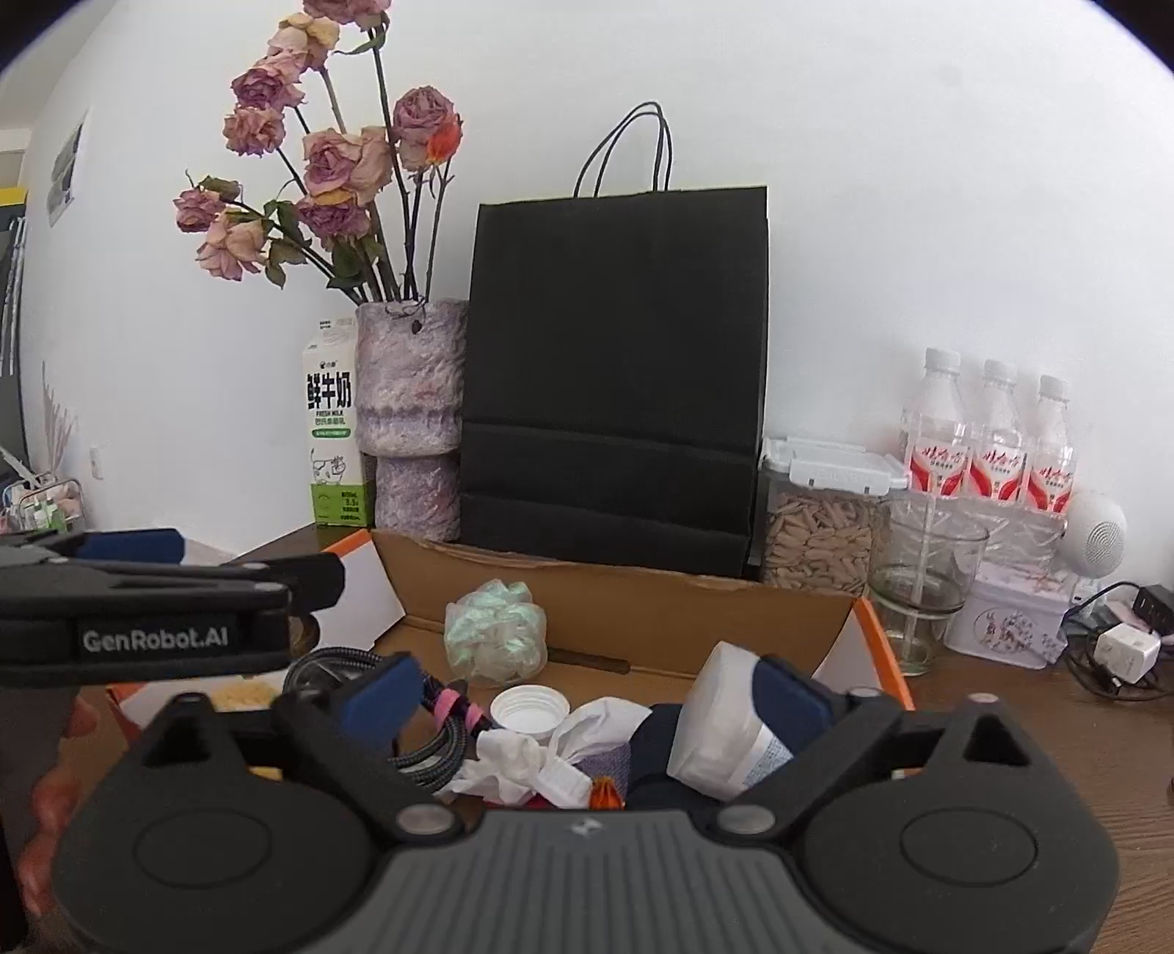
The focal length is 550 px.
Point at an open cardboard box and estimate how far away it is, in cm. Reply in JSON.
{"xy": [624, 595], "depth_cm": 32.6}
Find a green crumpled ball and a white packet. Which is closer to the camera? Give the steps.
Green crumpled ball: at (496, 632), depth ≈ 30.2 cm
White packet: at (723, 734), depth ≈ 18.1 cm
Compare the depths: 18.1 < 30.2
Closer to the camera: white packet
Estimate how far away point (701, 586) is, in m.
0.311
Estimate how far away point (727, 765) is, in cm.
17.7
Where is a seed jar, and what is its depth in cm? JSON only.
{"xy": [819, 514], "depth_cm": 38.8}
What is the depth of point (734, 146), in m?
0.410
